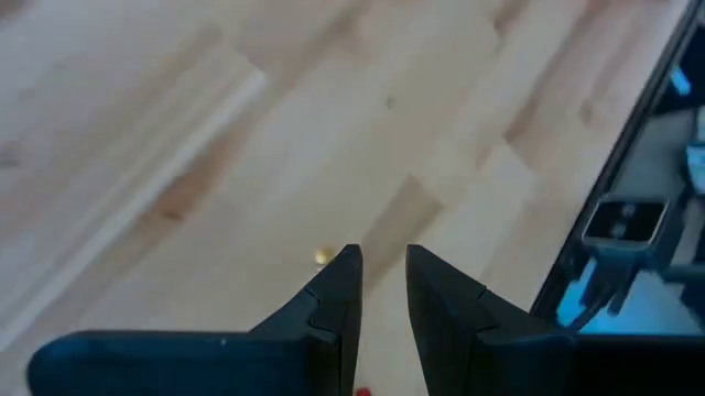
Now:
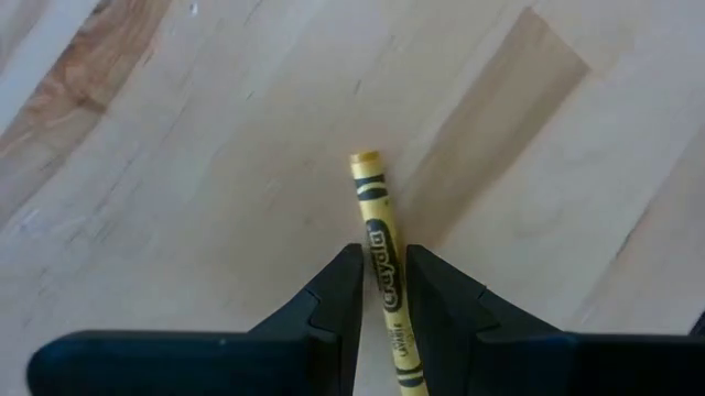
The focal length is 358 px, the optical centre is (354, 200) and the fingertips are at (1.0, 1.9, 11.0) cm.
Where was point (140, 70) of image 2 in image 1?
[205, 199]
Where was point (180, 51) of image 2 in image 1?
[228, 190]
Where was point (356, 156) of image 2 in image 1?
[319, 251]
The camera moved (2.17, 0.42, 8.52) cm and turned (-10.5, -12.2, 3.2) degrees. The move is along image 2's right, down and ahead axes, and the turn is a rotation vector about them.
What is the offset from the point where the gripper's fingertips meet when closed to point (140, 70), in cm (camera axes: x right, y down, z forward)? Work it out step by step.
Same point in image 1: (205, 199)
Lens distortion: small
Without the rotation = (205, 199) rotated by (10.5, 12.2, -3.2) degrees = (285, 140)
Disparity in x = 285 − 140 = 145 px
Pixels from centre = 285 − 354 = -69 px
Depth = (focal length × move right − pixels from centre × move ahead) / disparity = (358 × 2.17 − (-69) × 8.52) / 145 = (776.86 − (-587.88)) / 145 = 1364.74 / 145 = 9.4 cm
Right of the camera = (x − centre x) × depth / focal length = (140 − 354) × 9.4 / 358 = -5.6 cm
Down from the camera = (y − centre y) × depth / focal length = (70 − 200) × 9.4 / 358 = -3.4 cm
From the fingertips = (right, down, depth) − fingertips = (-5.6, -3.4, 9.4) − (1.0, 1.9, 11.0) = (-6.6, -5.3, -1.6) cm
Between the fingers? no
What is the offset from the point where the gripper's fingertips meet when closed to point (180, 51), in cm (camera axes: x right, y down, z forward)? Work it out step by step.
Same point in image 1: (228, 190)
Lens distortion: small
Without the rotation = (228, 190) rotated by (10.5, 12.2, -3.2) degrees = (305, 130)
Disparity in x = 305 − 180 = 125 px
Pixels from centre = 305 − 354 = -49 px
Depth = (focal length × move right − pixels from centre × move ahead) / disparity = (358 × 2.17 − (-49) × 8.52) / 125 = (776.86 − (-417.48)) / 125 = 1194.34 / 125 = 9.6 cm
Right of the camera = (x − centre x) × depth / focal length = (180 − 354) × 9.6 / 358 = -4.7 cm
Down from the camera = (y − centre y) × depth / focal length = (51 − 200) × 9.6 / 358 = -4.0 cm
From the fingertips = (right, down, depth) − fingertips = (-4.7, -4.0, 9.6) − (1.0, 1.9, 11.0) = (-5.7, -5.9, -1.4) cm
Between the fingers? no
